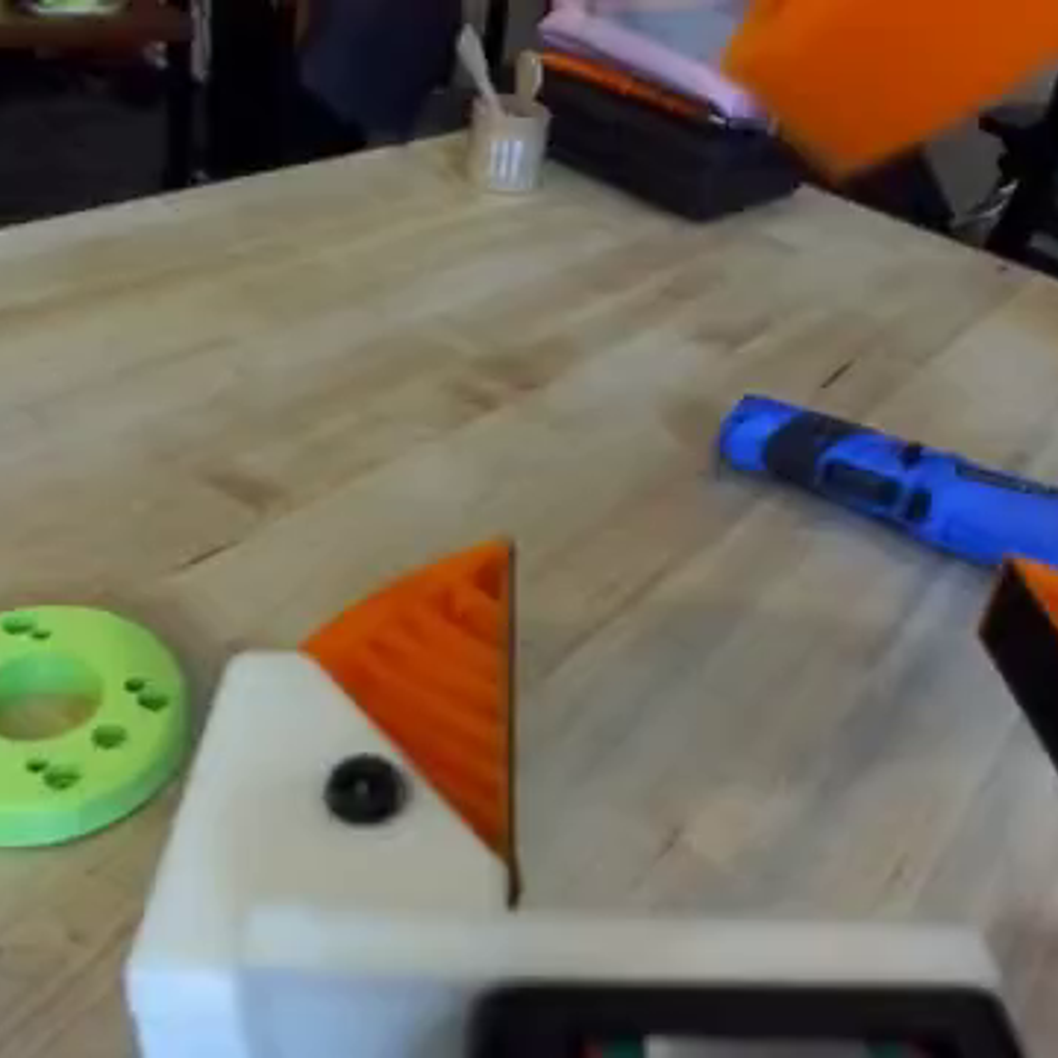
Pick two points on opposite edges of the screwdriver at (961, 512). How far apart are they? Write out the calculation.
True size ≈ 4.2 cm
Opposite edges: (949, 550), (976, 467)
Size in the image = √((976 − 949)² + (550 − 467)²) = 87 px
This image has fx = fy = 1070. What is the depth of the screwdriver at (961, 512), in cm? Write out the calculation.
Depth = focal length × true size ÷ size in the image = 1070 × 4.2 ÷ 87 = 51.7 cm
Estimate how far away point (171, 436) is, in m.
0.506
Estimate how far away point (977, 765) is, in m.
0.416
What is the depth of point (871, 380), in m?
0.673
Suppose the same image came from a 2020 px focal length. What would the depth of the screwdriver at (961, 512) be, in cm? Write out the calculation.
Depth = focal length × true size ÷ size in the image = 2020 × 4.2 ÷ 87 = 97.5 cm
